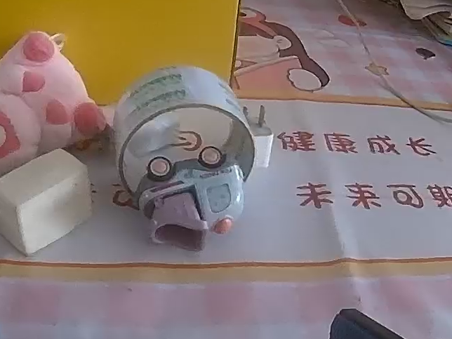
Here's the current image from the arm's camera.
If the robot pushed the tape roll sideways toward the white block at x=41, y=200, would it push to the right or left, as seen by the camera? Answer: left
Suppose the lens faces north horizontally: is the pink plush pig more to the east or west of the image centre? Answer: west
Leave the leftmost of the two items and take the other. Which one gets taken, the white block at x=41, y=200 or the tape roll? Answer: the tape roll
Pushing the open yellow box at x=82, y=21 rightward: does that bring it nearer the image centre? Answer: yes
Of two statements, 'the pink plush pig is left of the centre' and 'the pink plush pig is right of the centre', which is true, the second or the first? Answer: the first
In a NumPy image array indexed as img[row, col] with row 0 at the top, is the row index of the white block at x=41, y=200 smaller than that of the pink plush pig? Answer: no
